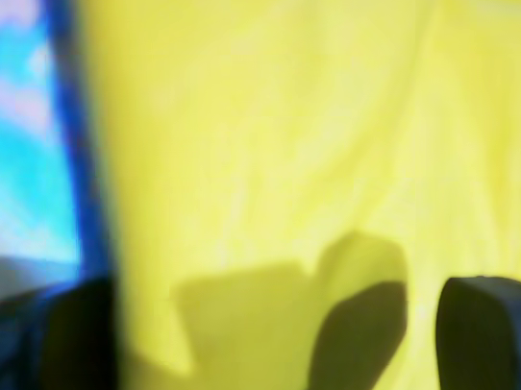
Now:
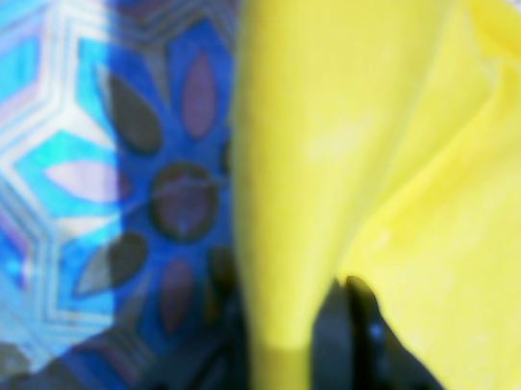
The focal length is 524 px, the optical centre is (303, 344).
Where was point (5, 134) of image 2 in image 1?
out of view
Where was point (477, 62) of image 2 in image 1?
out of view
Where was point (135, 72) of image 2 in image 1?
out of view
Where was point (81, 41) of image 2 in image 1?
out of view
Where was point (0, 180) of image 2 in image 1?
out of view
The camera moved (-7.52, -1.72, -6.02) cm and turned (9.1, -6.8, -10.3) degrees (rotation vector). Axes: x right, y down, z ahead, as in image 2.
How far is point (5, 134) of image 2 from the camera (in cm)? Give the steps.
In image 1: out of view, so can't triangulate
Depth ≈ 9.6 cm
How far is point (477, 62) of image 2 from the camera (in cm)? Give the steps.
In image 1: out of view, so can't triangulate
Depth ≈ 14.0 cm
